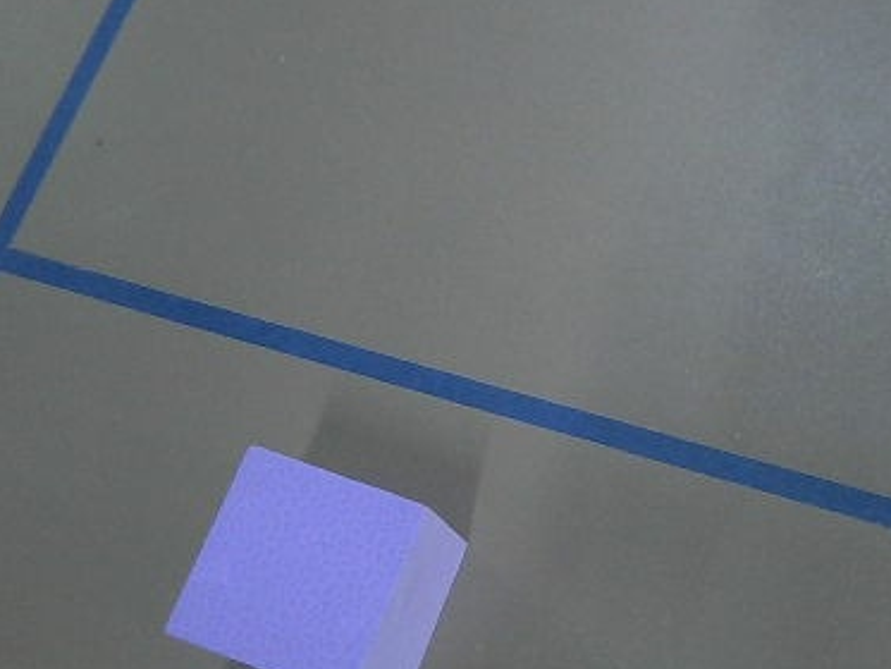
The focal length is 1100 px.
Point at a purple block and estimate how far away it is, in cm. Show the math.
Pixel: (318, 579)
Edges: (209, 536), (434, 624)
Span in pixels = √((434 - 209)² + (624 - 536)²) = 242 px
Physical span ≈ 7.8 cm
Distance = focal length × physical span / span in pixels = 1100 × 7.8 / 242 = 35.5 cm
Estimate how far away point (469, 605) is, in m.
0.381
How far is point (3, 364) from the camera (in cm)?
42.1
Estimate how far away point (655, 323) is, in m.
0.406
